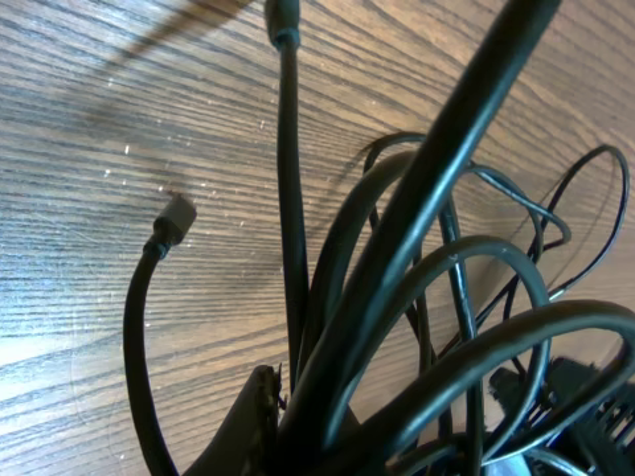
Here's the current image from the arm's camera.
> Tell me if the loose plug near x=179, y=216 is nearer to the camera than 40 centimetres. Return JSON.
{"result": true}
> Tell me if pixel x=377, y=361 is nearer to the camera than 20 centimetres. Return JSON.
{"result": false}
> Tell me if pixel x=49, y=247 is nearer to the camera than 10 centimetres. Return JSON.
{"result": false}
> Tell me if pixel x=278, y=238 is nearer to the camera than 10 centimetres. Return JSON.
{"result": false}
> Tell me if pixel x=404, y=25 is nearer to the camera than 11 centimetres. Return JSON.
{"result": false}
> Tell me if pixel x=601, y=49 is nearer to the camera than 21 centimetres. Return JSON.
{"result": false}
